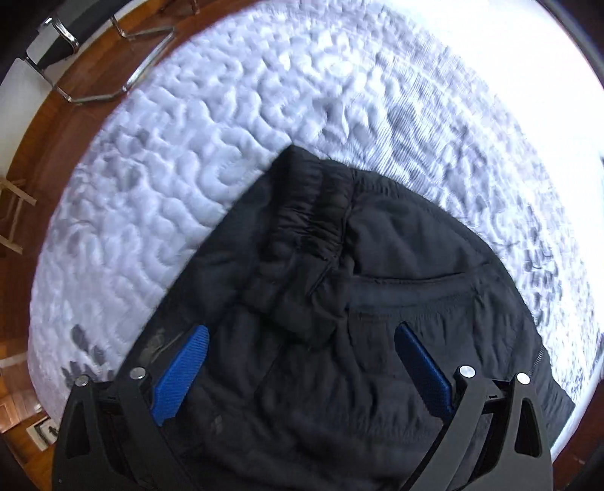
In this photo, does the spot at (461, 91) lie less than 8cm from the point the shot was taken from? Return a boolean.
false

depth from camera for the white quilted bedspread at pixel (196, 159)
The depth is 14.7cm.

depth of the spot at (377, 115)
Looks like 16.2cm.

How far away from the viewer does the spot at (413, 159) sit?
That's 16.4cm.

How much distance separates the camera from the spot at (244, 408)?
Approximately 13.3cm.

